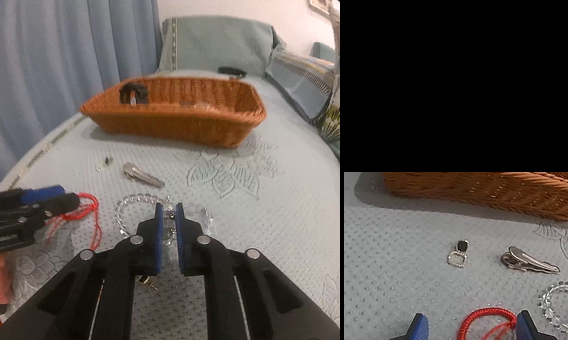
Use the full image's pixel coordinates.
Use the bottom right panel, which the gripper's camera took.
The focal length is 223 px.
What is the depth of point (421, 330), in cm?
10.8
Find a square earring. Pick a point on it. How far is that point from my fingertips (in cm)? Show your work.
Where the fingertips would meet: at (472, 320), depth ≈ 13.1 cm
Square earring: at (458, 255), depth ≈ 17.6 cm
Forward = object depth - fingertip depth = 17.6 - 13.1 = 4.5 cm
Right of the fingertips ≈ -1.1 cm
Down from the fingertips ≈ -4.1 cm
Straight-line distance = sqrt(forward^2 + right^2 + down^2) = sqrt(4.5^2 + (-1.1)^2 + (-4.1)^2) = 6.2 cm
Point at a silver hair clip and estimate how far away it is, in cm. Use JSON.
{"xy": [527, 260], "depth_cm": 18.2}
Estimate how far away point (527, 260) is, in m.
0.18
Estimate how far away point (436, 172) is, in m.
0.18
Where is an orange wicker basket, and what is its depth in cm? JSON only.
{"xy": [491, 183], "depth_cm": 19.7}
